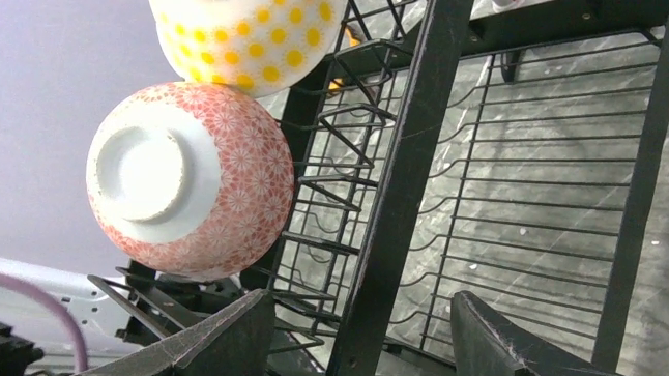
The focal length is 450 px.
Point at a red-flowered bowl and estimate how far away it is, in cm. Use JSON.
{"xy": [190, 181], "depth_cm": 21.4}
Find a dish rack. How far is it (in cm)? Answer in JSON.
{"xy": [476, 186], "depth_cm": 41.8}
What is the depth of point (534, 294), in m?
0.355
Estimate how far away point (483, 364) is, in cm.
10.3
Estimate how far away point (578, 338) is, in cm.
32.5
